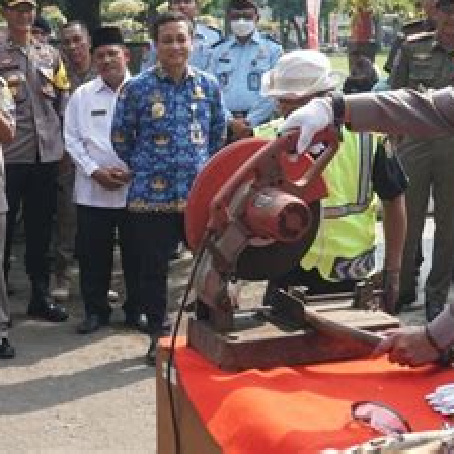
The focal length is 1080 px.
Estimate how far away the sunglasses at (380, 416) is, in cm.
209.8
